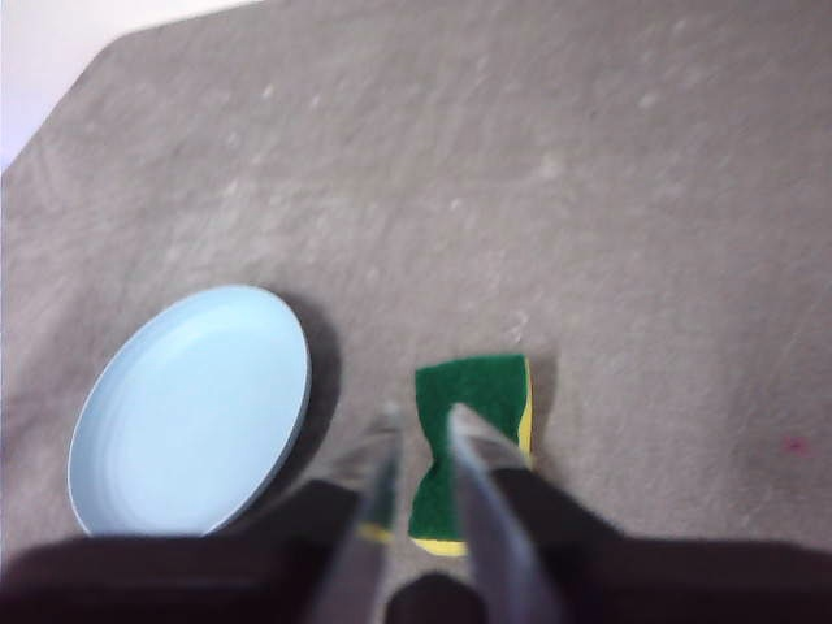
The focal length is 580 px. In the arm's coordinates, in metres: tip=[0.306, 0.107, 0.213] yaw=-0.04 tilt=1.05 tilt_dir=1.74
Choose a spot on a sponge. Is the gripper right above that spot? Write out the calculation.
Sponge: pixel (492, 384)
Where the gripper would land: (564, 601)
Gap right in the image: about -0.019 m
Gap up in the image: about 0.102 m
Image right, in the arm's axes = (cos(yaw), sin(yaw)) = (cos(-0.04), sin(-0.04)) = (0.999, -0.040)
Image up, in the arm's axes = (-sin(yaw), cos(yaw)) = (0.040, 0.999)
Move = gap right * image right + gap up * image up = -0.019 * (0.999, -0.040) + 0.102 * (0.040, 0.999) = (-0.015, 0.103) m
Goal = tip + move = (0.306, 0.107) + (-0.015, 0.103) = (0.291, 0.210) m
Length of the move = sqrt((-0.015)^2 + 0.103^2) = 0.104 m
Lined up (within 0.02 m)? 0.104 >= 0.02, so no
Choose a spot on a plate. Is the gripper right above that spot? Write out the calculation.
Plate: pixel (191, 416)
Where the gripper would land: (564, 601)
Gap right in the image: about -0.253 m
Gap up in the image: about 0.138 m
Image right, in the arm's axes = (cos(yaw), sin(yaw)) = (cos(-0.04), sin(-0.04)) = (0.999, -0.040)
Image up, in the arm's axes = (-sin(yaw), cos(yaw)) = (0.040, 0.999)
Move = gap right * image right + gap up * image up = -0.253 * (0.999, -0.040) + 0.138 * (0.040, 0.999) = (-0.247, 0.148) m
Goal = tip + move = (0.306, 0.107) + (-0.247, 0.148) = (0.059, 0.255) m
Length of the move = sqrt((-0.247)^2 + 0.148^2) = 0.288 m
Lined up (within 0.02 m)? 0.288 >= 0.02, so no
